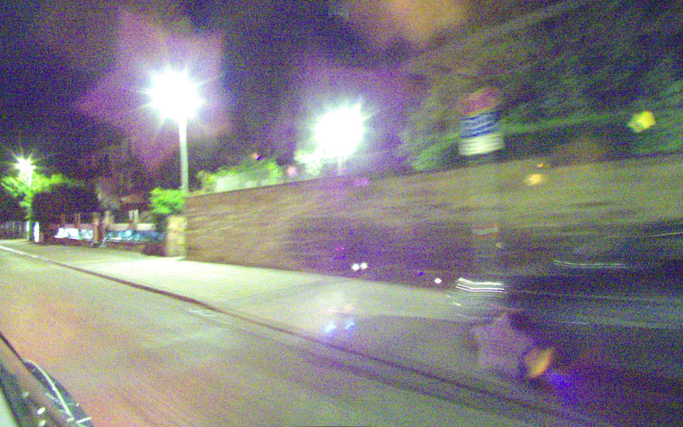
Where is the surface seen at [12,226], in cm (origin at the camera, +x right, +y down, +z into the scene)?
(-3031, 129, 3328)

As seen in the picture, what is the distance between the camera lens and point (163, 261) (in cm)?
1226

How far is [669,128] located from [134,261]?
47.9 feet

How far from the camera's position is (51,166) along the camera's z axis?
31.3m

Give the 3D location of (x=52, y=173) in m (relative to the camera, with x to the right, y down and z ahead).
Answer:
(-25.18, -3.35, 31.49)

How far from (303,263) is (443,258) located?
392 cm

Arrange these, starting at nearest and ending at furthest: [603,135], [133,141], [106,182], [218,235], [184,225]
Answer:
[603,135]
[218,235]
[184,225]
[133,141]
[106,182]

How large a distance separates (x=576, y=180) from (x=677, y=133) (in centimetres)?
175

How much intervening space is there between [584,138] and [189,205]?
11.8 m

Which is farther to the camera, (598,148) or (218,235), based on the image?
(218,235)

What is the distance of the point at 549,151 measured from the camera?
776 centimetres

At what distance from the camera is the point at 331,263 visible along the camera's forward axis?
30.2 feet

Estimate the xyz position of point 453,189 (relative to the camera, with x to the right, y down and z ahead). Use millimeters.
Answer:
(2471, -474, 7458)

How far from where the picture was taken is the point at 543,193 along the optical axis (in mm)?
6457

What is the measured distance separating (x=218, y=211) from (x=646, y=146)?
11185mm

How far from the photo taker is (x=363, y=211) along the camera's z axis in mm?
8722

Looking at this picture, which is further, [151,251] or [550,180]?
[151,251]

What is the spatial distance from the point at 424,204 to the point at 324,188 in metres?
2.83

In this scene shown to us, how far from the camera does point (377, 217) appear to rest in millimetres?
8476

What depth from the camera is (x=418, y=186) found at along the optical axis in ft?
26.2

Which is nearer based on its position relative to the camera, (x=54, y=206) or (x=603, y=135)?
(x=603, y=135)

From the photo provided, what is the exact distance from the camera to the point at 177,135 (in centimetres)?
2444

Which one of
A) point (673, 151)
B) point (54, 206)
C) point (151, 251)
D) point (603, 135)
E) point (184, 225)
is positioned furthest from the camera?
point (54, 206)
